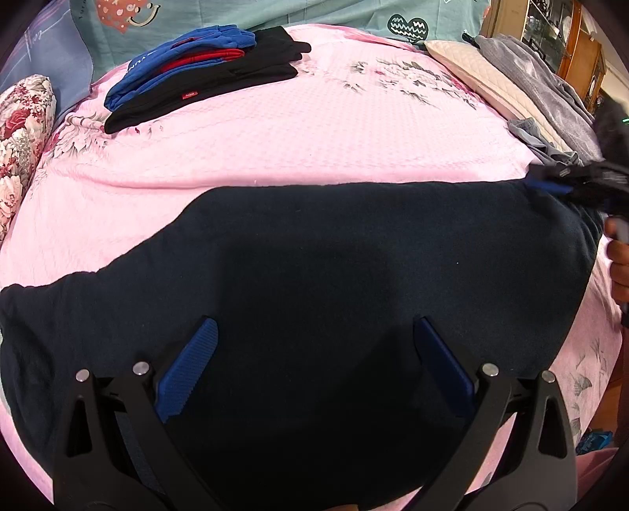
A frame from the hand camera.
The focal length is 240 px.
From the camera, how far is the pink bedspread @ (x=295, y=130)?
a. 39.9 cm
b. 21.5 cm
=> b. 21.5 cm
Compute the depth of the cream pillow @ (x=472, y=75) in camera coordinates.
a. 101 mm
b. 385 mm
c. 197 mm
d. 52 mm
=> b. 385 mm
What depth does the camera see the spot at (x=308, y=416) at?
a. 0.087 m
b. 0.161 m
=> a. 0.087 m
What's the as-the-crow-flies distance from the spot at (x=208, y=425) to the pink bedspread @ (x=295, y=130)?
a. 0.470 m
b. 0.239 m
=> b. 0.239 m
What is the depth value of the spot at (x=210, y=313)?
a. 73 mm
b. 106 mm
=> b. 106 mm
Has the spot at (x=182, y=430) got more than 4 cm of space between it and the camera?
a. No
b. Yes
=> b. Yes
